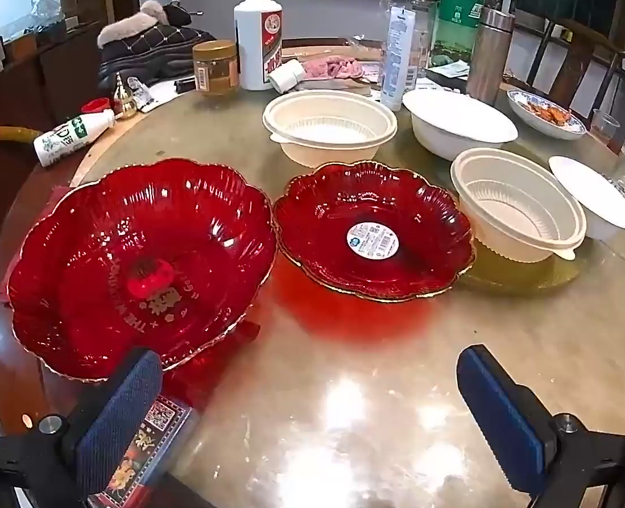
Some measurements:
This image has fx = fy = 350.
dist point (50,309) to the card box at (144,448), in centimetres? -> 12.1 centimetres
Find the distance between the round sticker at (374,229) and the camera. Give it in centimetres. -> 29.7 centimetres
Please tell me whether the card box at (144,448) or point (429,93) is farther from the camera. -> point (429,93)
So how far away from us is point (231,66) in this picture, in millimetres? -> 482 millimetres
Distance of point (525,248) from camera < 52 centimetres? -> yes
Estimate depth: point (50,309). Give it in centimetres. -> 20.0 centimetres
